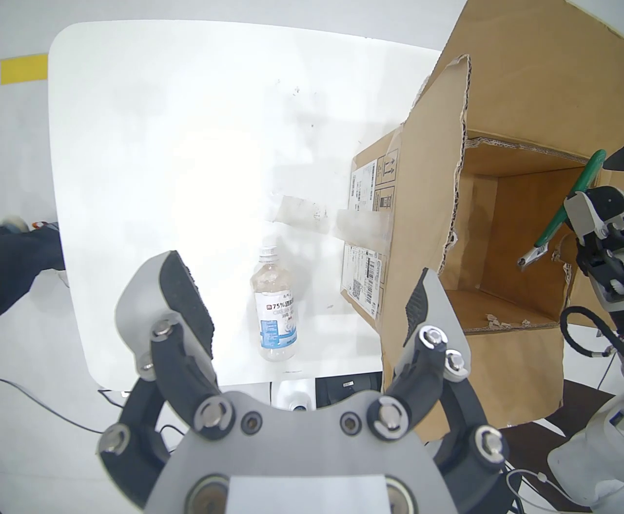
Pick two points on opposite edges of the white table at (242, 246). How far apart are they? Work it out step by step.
True size ≈ 59.8 cm
Endpoints: (242, 23), (242, 383)
Size in the image = 383 - 23 = 360 px
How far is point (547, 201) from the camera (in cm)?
33.8
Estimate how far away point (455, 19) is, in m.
0.923
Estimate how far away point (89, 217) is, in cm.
34.1
